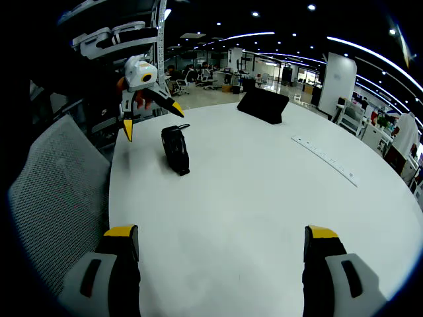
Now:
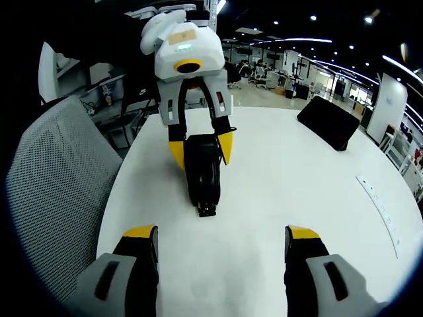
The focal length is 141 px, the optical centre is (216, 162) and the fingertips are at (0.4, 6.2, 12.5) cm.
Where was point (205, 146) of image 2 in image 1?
[174, 131]
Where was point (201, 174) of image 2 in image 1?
[176, 145]
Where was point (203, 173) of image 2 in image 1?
[177, 144]
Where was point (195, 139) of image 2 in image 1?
[167, 129]
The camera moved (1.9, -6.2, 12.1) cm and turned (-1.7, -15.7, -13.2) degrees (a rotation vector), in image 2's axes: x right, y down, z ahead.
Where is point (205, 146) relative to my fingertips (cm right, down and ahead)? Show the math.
Same point in image 1: (174, 131)
Lens distortion: too large to triangulate
Depth ≈ 17.1 cm
Right of the camera = (x − centre x) × depth ÷ focal length = (205 − 216) × 17.1 ÷ 141 = -1.3 cm
Down from the camera = (y − centre y) × depth ÷ focal length = (146 − 162) × 17.1 ÷ 141 = -1.9 cm
Offset = (right, down, depth) − fingertips = (-1.3, -1.9, 17.1) − (0.4, 6.2, 12.5) = (-1.7, -8.1, 4.6) cm
Would the fingertips close on that exact spot? no
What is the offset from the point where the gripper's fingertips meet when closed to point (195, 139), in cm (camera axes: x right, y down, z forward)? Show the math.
Same point in image 1: (167, 129)
Lens distortion: too large to triangulate
Depth ≈ 18.4 cm
Right of the camera = (x − centre x) × depth ÷ focal length = (195 − 216) × 18.4 ÷ 141 = -2.7 cm
Down from the camera = (y − centre y) × depth ÷ focal length = (139 − 162) × 18.4 ÷ 141 = -3.0 cm
Offset = (right, down, depth) − fingertips = (-2.7, -3.0, 18.4) − (0.4, 6.2, 12.5) = (-3.1, -9.2, 5.9) cm
Would the fingertips close on that exact spot? no
